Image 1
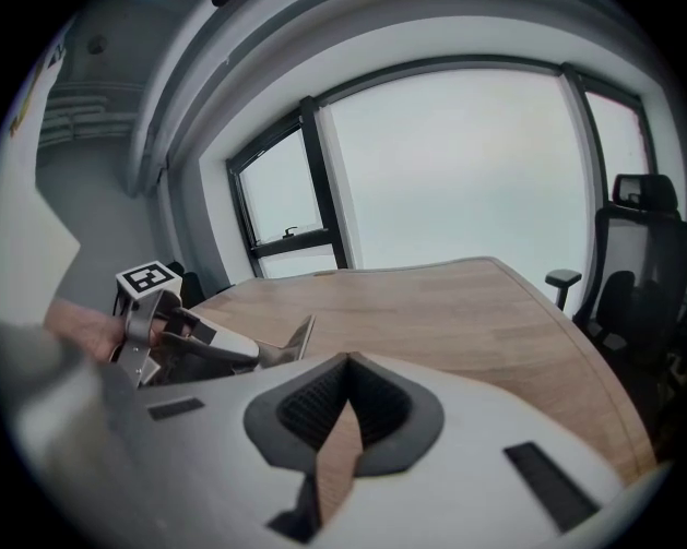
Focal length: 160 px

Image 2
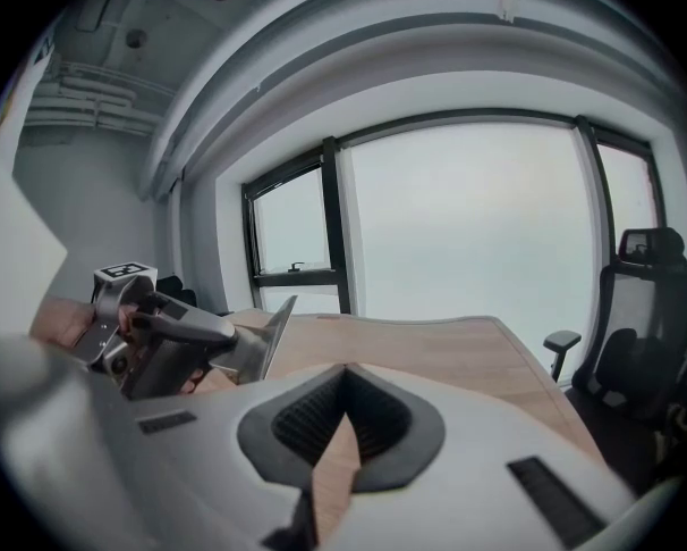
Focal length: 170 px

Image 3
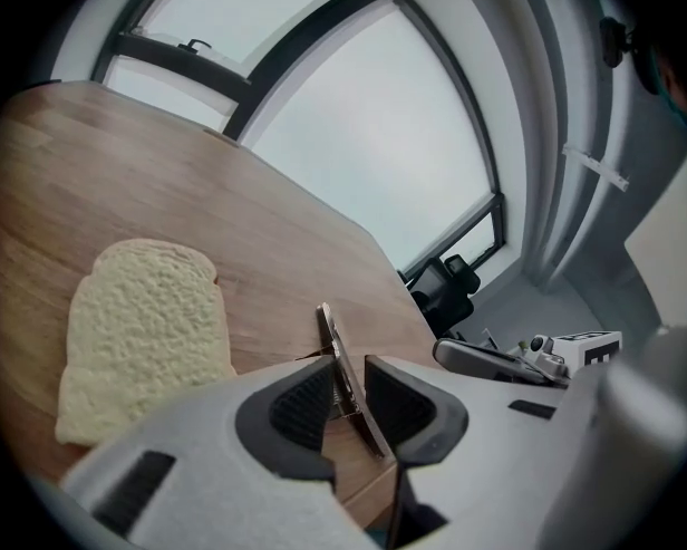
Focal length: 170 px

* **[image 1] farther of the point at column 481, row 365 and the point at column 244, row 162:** The point at column 244, row 162
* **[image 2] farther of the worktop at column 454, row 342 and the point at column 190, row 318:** The worktop at column 454, row 342
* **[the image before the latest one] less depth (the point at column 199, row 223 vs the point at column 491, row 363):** The point at column 491, row 363
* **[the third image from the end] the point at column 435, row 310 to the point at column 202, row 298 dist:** 1598 mm
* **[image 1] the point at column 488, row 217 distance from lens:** 663 mm
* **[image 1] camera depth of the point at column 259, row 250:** 1351 mm
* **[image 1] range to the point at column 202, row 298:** 1131 mm
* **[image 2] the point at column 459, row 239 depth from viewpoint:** 798 mm
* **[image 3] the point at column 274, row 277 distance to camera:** 187 mm
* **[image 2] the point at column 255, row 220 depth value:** 1382 mm
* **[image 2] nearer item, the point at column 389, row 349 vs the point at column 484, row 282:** The point at column 389, row 349
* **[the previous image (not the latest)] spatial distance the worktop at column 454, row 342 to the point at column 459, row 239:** 619 mm
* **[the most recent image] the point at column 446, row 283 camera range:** 1174 mm
